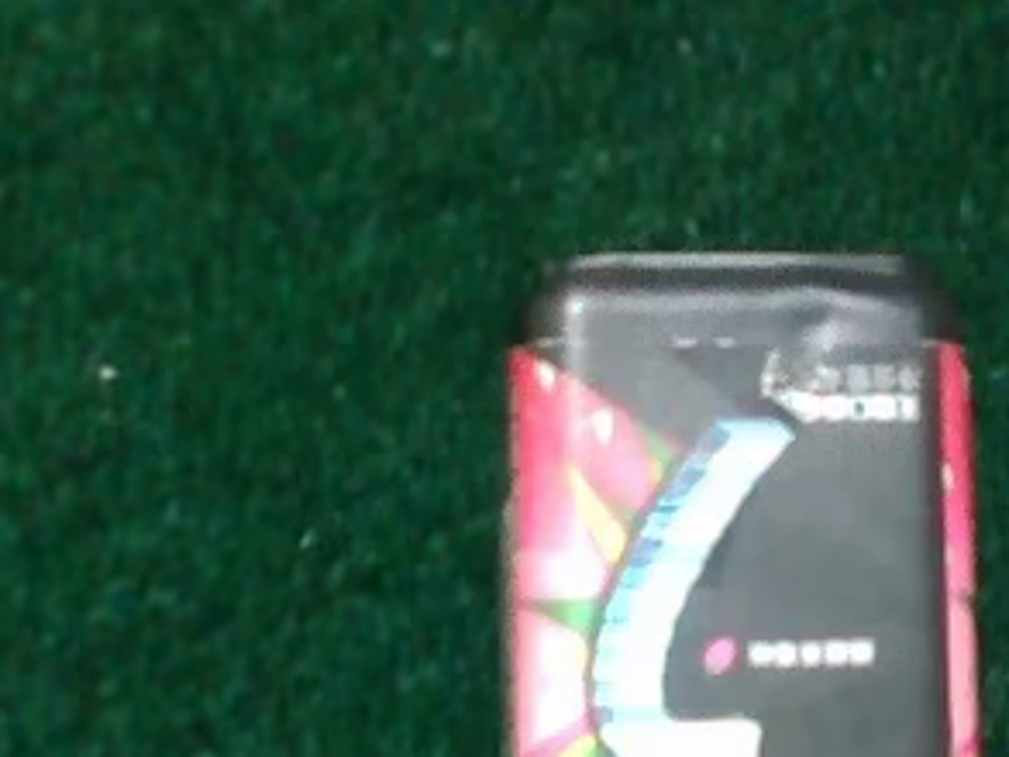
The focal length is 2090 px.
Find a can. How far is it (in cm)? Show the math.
Pixel: (735, 517)
Opposite edges: (511, 710), (976, 698)
Size in pixels = √((976 - 511)² + (710 - 698)²) = 465 px
Physical size ≈ 4.1 cm
Depth = focal length · physical size / size in pixels = 2090 · 4.1 / 465 = 18.4 cm
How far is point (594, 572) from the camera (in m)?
0.18
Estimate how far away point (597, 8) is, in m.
0.23
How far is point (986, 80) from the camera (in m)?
0.23
